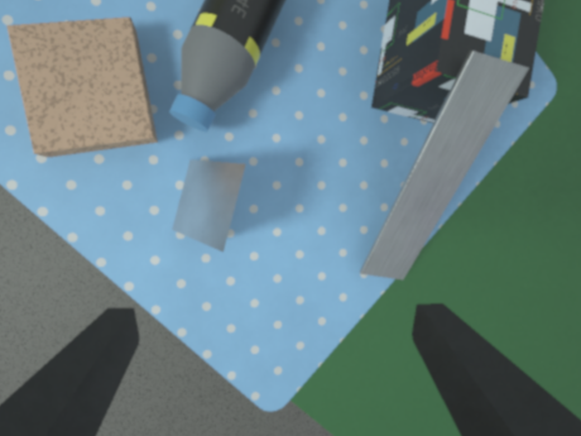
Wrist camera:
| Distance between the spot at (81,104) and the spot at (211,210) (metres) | 0.116 m |
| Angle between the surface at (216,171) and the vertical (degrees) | 31 degrees |
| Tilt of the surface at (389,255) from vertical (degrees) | 59 degrees |
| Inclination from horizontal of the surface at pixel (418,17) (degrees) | 90 degrees |
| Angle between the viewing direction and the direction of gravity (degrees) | 15 degrees |
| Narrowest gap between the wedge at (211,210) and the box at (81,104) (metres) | 0.028 m |
